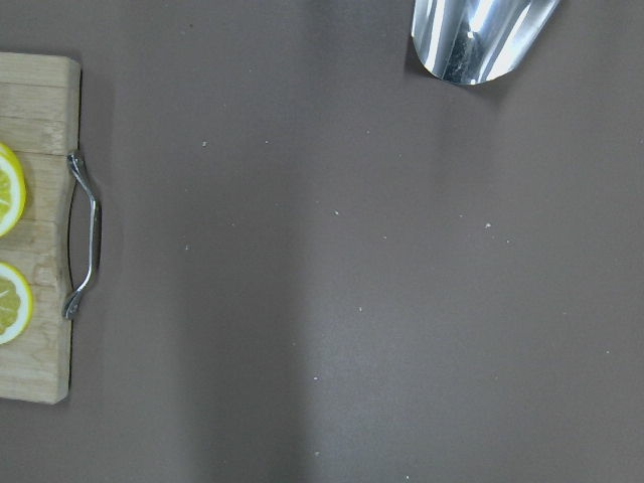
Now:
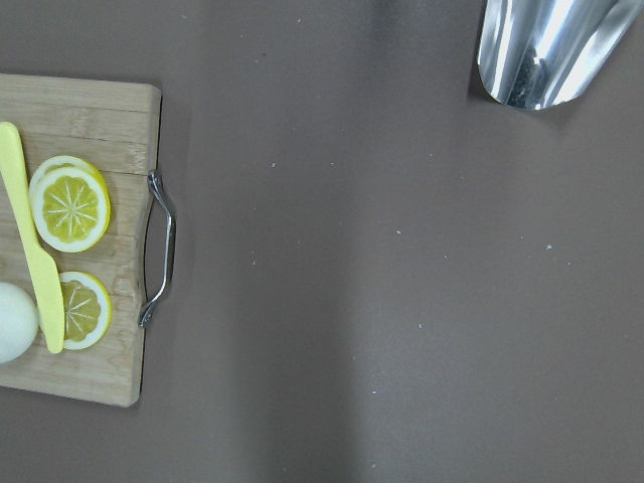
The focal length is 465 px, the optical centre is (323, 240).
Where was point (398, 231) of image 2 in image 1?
[336, 212]
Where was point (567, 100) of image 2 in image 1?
[502, 74]
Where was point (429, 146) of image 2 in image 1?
[366, 123]
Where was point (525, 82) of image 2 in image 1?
[462, 56]
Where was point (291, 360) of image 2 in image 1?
[229, 349]
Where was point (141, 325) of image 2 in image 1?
[66, 317]
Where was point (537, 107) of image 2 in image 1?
[473, 82]
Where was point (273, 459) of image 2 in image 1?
[212, 451]
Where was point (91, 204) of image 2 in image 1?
[3, 188]
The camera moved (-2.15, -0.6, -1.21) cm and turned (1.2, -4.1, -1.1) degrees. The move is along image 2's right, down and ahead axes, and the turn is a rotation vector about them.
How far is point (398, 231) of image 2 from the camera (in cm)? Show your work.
In image 1: (336, 212)
Lens distortion: small
With the camera's turn undone = (336, 212) rotated by (-1.2, 4.1, 1.1) degrees = (370, 222)
Parallax in x = 370 - 398 = -28 px
Pixels from centre = 370 - 323 = 47 px
Depth = (focal length · move right - pixels from centre · move ahead) / parallax = (465 · (-2.15) - 47 · (-1.21)) / (-28) = (-999.75 - (-56.87)) / (-28) = -942.88 / (-28) = 33.7 cm
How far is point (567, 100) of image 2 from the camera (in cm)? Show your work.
In image 1: (502, 74)
Lens distortion: small
With the camera's turn undone = (502, 74) rotated by (-1.2, 4.1, 1.1) degrees = (543, 84)
Parallax in x = 543 - 567 = -24 px
Pixels from centre = 543 - 323 = 220 px
Depth = (focal length · move right - pixels from centre · move ahead) / parallax = (465 · (-2.15) - 220 · (-1.21)) / (-24) = (-999.75 - (-266.2)) / (-24) = -733.55 / (-24) = 30.6 cm
